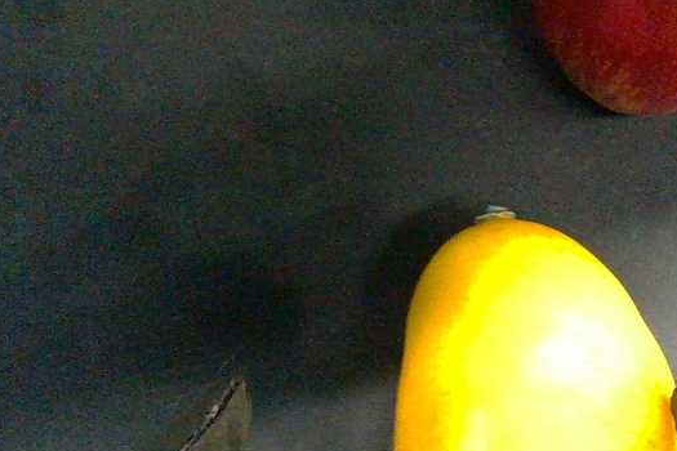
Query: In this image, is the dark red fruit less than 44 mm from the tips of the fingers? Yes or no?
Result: No
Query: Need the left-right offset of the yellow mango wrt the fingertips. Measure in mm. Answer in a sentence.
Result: The left-right offset of the yellow mango with respect to the end effector is 15 mm to the right.
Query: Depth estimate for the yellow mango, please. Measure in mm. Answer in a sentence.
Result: In camera coordinates, the yellow mango has a depth of 89 mm.
